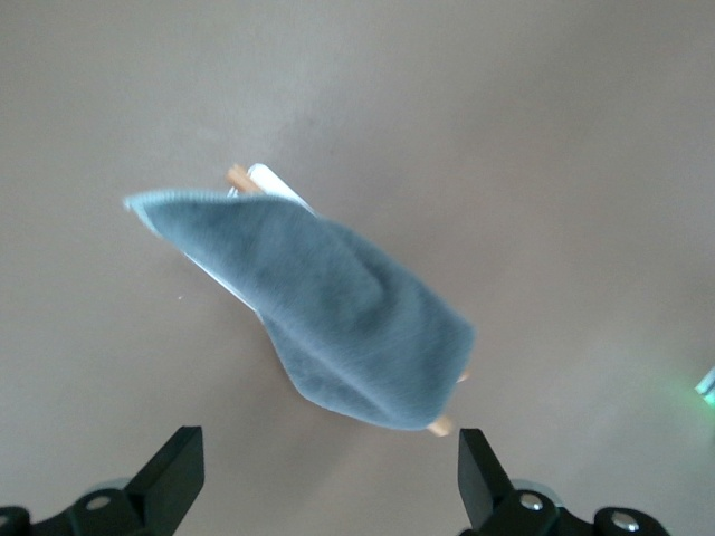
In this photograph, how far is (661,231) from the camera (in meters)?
0.490

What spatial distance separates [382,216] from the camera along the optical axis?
41.3 centimetres

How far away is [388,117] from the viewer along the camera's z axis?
1.326ft

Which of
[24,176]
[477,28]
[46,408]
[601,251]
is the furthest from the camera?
[601,251]

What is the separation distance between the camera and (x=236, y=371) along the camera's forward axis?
39.8cm

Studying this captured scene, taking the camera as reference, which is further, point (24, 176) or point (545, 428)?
point (545, 428)

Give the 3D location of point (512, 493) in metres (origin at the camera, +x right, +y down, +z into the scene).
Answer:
(0.039, 0.057, 0.111)

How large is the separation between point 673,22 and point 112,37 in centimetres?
55.4

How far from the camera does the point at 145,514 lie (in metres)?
0.111

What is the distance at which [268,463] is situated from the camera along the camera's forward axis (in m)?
0.416

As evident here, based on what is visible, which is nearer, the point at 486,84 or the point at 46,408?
the point at 46,408

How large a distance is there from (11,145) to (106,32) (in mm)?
117

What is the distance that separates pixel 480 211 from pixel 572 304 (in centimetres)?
15.2

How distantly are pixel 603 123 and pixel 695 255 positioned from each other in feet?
0.656

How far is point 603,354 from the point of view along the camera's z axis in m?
0.491

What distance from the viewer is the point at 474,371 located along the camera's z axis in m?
0.454

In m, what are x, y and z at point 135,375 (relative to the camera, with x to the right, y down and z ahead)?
(-0.198, 0.091, 0.379)
